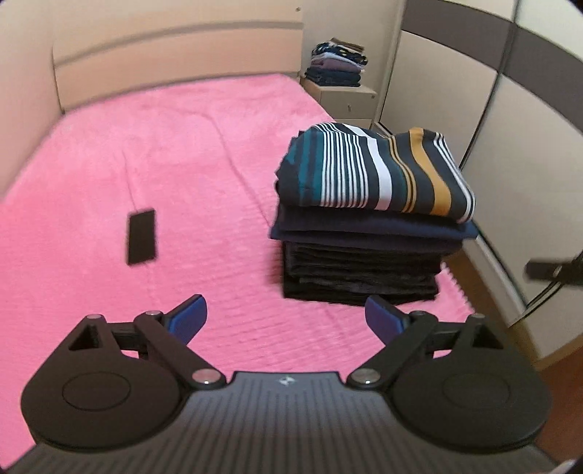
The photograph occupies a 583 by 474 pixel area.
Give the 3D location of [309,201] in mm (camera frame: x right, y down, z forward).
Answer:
(27, -53, 388)

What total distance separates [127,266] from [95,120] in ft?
3.338

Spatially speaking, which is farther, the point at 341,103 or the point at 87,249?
the point at 341,103

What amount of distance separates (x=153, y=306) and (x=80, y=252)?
0.936ft

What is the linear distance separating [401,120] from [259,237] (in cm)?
163.1

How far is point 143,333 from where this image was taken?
79 mm

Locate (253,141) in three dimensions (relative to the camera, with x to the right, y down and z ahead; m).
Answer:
(-0.127, -0.337, 0.907)

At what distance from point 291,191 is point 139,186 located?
1.836 feet

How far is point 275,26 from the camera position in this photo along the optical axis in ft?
4.172

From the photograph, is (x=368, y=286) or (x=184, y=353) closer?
(x=184, y=353)

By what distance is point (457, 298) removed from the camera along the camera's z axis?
559 mm

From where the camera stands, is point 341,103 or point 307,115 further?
point 341,103

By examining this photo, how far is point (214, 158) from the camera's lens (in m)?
0.824

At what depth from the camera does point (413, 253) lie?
44.8 cm

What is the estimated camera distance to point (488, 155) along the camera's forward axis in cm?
110.8

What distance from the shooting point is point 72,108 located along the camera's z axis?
45.05 inches

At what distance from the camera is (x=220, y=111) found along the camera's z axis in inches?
41.82

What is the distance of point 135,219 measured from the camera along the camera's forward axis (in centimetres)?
63.6

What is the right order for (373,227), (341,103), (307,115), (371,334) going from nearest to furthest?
(373,227) < (371,334) < (307,115) < (341,103)

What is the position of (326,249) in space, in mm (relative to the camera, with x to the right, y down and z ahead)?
(60, 17, 449)

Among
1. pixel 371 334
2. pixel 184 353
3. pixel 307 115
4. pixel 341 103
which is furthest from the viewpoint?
pixel 341 103

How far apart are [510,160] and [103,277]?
166.3 cm

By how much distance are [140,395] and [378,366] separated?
0.062 meters
